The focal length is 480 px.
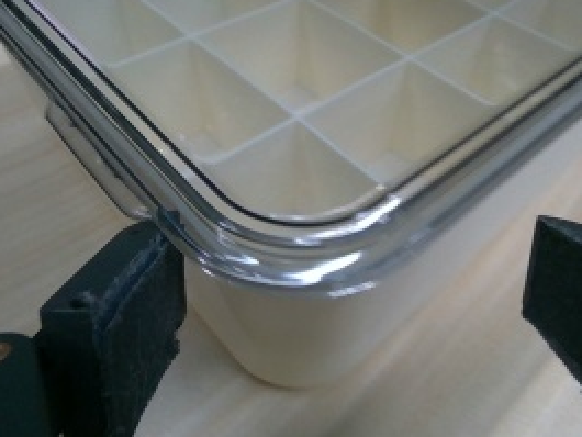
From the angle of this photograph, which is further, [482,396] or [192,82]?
[192,82]

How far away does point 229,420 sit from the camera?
14.4 centimetres

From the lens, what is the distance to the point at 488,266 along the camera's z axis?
177 mm

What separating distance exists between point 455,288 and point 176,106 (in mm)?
129

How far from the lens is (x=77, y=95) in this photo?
0.378 feet

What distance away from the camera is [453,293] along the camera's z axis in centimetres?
17.0

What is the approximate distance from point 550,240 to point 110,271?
74 millimetres

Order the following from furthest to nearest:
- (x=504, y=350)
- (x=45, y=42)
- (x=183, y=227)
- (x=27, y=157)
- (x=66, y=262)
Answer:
(x=27, y=157) > (x=66, y=262) > (x=504, y=350) > (x=45, y=42) > (x=183, y=227)

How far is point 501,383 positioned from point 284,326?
90 mm

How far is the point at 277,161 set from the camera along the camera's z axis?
0.476ft

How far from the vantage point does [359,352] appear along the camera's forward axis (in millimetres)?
146

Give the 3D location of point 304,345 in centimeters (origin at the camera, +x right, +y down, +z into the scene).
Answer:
(0.4, 3.4, 12.6)

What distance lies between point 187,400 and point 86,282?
0.086m

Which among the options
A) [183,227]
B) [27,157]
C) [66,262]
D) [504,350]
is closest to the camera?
[183,227]

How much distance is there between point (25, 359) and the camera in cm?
6.7

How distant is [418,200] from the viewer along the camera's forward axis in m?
0.108

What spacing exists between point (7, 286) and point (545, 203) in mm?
212

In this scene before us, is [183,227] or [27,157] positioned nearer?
[183,227]

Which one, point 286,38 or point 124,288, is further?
point 286,38

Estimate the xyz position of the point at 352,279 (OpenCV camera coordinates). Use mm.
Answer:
(13, 13, 98)

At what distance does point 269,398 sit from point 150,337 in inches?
3.03

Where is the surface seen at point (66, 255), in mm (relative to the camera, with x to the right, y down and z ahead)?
(-83, 14, 180)

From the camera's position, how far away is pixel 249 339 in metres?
0.124
